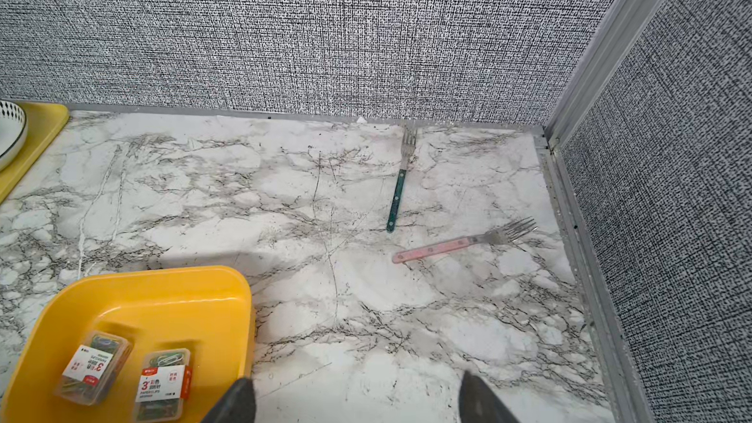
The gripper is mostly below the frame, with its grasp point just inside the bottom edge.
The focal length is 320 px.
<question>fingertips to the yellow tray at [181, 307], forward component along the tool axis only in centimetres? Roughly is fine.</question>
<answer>28 cm.</answer>
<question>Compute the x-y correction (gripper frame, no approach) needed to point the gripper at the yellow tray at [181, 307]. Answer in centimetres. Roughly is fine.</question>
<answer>Left: 24 cm; down: 22 cm.</answer>
